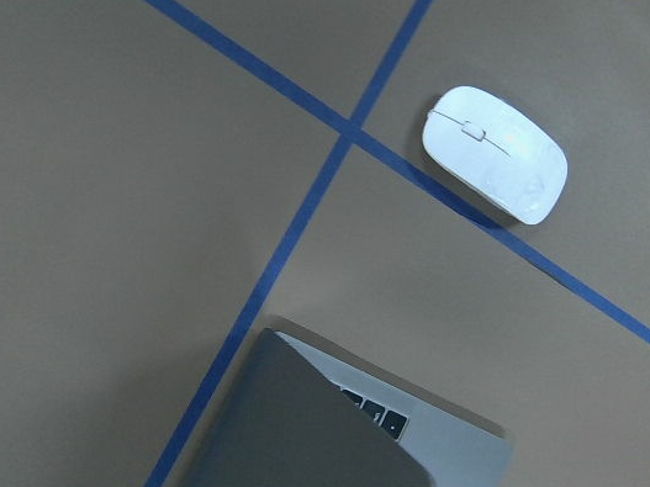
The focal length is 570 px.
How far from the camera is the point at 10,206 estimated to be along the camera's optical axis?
0.31 metres

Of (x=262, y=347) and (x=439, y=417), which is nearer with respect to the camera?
(x=262, y=347)

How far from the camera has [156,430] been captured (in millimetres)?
342

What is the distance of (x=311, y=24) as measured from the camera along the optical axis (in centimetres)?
35.5

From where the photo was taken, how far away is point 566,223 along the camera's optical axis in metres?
0.42

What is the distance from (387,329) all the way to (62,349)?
204 millimetres

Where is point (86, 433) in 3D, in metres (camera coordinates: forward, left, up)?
(0.329, 0.140, -0.112)

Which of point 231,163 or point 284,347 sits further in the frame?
point 231,163

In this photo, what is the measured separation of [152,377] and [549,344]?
0.29 m

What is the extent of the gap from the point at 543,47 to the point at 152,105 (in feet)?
0.88

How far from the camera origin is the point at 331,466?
217 millimetres

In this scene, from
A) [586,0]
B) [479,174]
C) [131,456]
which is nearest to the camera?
[131,456]

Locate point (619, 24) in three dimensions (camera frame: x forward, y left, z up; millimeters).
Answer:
(425, -212, 158)

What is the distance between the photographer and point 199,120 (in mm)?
338

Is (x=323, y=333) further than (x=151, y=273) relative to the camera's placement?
Yes

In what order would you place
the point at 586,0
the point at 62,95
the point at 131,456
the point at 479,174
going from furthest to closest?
the point at 586,0 → the point at 479,174 → the point at 131,456 → the point at 62,95

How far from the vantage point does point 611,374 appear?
1.477ft

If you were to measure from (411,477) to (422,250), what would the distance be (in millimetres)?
228

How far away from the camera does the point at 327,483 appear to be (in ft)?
0.70

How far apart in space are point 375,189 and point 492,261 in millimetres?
103

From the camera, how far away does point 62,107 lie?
313mm

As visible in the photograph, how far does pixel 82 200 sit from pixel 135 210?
1.15 inches

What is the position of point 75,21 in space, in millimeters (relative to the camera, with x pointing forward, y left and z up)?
(312, 136, 121)
